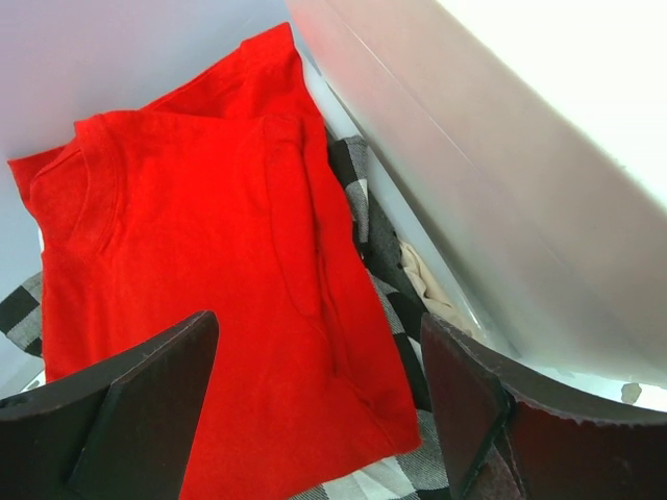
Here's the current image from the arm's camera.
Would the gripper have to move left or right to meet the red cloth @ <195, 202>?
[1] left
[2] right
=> [1] left
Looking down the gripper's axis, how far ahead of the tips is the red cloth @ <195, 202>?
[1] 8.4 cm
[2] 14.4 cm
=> [2] 14.4 cm
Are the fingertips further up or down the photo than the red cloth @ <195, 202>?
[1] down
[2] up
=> [1] down
